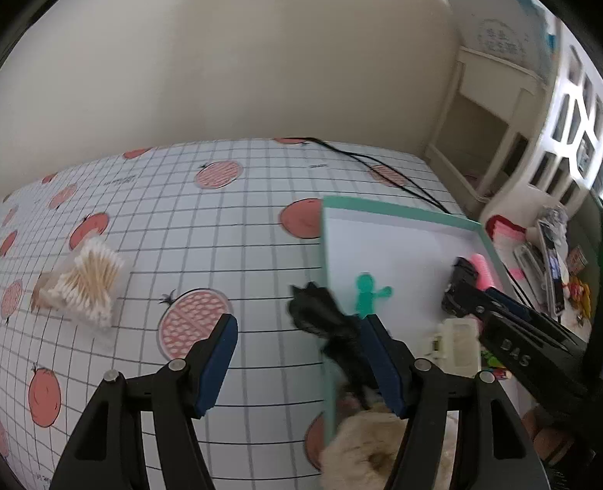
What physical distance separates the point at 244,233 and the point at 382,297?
0.15m

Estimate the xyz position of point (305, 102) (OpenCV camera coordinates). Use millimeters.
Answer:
(9, -289, 417)

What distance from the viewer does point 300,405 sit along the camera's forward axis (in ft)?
0.46

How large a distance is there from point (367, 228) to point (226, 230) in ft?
0.50

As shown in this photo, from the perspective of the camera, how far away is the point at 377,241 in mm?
248

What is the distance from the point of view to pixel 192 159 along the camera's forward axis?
329mm

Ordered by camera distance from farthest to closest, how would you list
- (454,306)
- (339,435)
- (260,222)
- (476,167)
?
(476,167)
(260,222)
(454,306)
(339,435)

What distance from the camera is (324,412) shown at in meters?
0.14

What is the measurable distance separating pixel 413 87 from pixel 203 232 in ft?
1.64

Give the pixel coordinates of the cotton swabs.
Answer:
(86, 285)

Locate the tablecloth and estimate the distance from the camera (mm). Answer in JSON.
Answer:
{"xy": [221, 223], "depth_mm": 245}

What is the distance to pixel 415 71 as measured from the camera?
1.170 feet

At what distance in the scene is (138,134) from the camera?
1.278ft

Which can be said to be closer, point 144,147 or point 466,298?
point 466,298

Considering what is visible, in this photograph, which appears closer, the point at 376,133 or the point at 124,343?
the point at 124,343

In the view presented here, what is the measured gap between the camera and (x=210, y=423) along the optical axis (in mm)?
122

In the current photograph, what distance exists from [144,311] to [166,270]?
47 mm

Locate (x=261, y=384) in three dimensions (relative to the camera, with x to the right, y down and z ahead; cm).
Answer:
(-2.9, 10.0, 14.8)

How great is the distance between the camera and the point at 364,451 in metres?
0.09
